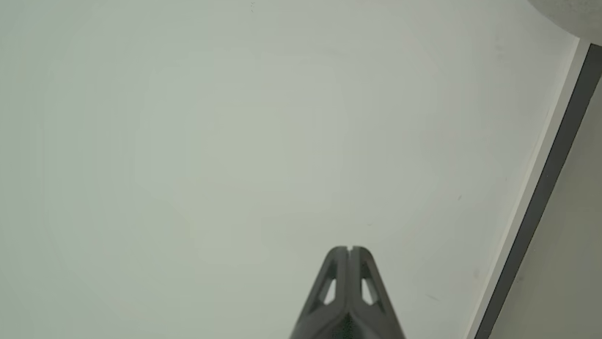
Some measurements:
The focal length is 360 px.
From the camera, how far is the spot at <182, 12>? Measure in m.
I'd say 0.628 m.

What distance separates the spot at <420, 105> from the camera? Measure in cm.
It's roughly 65.4 cm from the lens.

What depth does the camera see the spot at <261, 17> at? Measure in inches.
It's roughly 24.5 in from the lens.

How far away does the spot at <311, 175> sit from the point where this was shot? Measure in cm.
About 71.8 cm from the camera.

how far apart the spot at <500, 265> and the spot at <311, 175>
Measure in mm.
~489 mm

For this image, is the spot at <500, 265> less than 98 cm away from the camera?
yes

